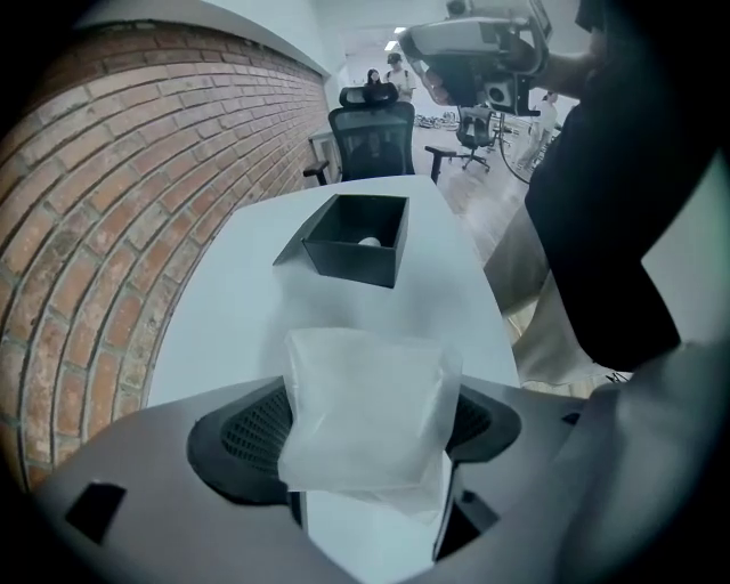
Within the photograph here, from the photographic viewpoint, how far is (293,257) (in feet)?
0.917

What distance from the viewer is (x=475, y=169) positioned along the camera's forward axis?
78.84 inches

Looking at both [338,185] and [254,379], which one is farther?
[338,185]

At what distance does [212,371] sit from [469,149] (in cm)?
401.3

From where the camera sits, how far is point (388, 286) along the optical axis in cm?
22.1

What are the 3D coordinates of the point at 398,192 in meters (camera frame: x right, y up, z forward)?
(0.082, 0.224, 0.347)

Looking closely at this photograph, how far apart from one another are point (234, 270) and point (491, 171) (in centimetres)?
334.4

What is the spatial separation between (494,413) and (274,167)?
1020 mm

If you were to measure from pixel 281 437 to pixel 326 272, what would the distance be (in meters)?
0.198

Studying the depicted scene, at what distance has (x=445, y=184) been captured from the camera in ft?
5.880

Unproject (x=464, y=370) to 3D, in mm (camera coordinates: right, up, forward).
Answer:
(108, -82, 156)

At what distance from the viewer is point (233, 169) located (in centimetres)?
42.8

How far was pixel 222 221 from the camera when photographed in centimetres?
41.7

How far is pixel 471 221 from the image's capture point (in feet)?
4.533

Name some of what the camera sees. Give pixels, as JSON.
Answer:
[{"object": "black office chair", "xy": [372, 128]}]

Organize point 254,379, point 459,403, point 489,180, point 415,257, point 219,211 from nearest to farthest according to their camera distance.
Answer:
point 459,403, point 254,379, point 415,257, point 219,211, point 489,180

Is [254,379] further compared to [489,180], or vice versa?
[489,180]

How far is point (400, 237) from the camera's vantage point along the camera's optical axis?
186mm
